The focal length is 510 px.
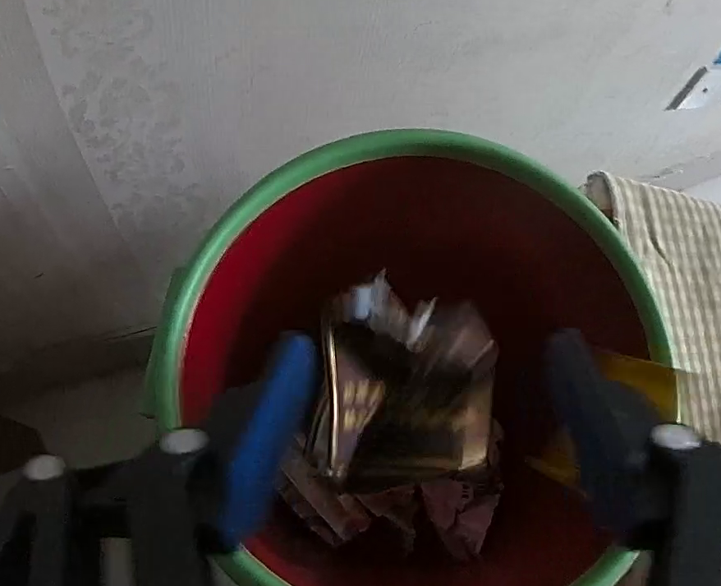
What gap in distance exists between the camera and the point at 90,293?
0.469 metres

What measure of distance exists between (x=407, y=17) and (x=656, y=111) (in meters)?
0.449

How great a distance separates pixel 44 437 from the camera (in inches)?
23.72

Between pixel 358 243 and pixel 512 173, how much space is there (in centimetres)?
10.8

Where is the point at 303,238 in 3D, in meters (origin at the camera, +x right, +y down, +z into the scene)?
(-0.033, -0.030, 0.284)

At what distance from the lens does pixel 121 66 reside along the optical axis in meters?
0.259

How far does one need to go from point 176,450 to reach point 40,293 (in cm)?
45.8

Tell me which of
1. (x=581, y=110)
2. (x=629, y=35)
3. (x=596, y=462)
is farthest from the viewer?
(x=581, y=110)

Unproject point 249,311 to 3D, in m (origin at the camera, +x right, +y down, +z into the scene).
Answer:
(-0.065, 0.012, 0.291)

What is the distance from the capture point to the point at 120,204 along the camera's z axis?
37.2 cm

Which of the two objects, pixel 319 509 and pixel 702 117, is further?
pixel 702 117

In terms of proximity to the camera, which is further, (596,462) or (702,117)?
(702,117)

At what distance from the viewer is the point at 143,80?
10.84 inches

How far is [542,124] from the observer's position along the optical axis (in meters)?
0.490

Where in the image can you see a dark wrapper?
(404, 388)

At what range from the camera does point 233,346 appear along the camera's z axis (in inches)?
11.23

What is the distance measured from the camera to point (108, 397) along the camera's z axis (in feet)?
2.105

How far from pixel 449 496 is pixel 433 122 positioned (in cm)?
30.6
